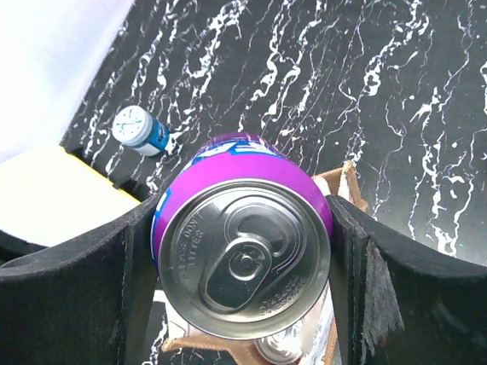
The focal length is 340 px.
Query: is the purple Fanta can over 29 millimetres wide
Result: yes
